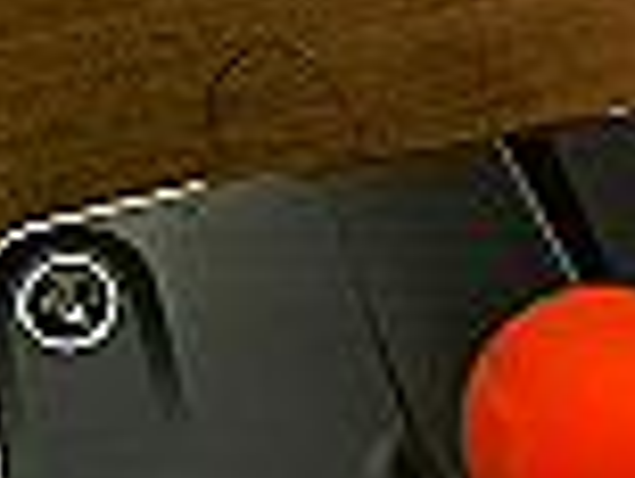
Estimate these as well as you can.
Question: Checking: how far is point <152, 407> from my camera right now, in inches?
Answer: 17.6 inches

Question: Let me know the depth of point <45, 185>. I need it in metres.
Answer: 0.755 metres

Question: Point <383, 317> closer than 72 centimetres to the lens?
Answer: yes

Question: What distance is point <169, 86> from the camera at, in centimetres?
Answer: 81.9 centimetres

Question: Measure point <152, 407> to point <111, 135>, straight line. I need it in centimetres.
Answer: 43.0 centimetres

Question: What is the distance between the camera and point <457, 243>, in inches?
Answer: 22.5 inches

